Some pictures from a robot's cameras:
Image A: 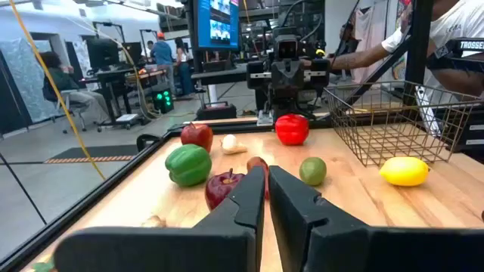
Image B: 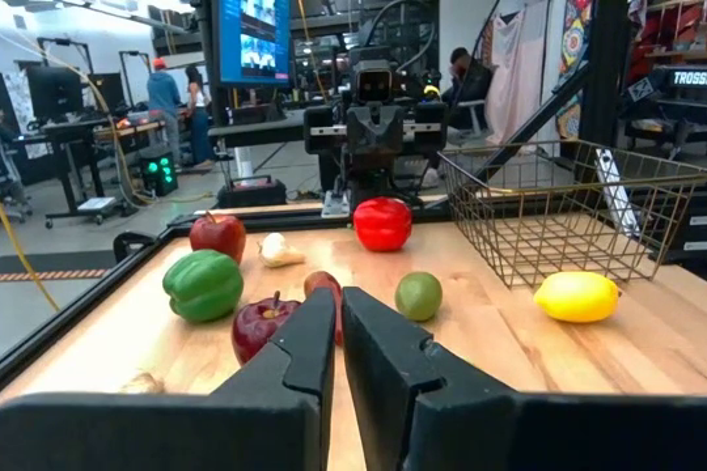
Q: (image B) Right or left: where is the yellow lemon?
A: Right.
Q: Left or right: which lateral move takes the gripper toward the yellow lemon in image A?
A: Right.
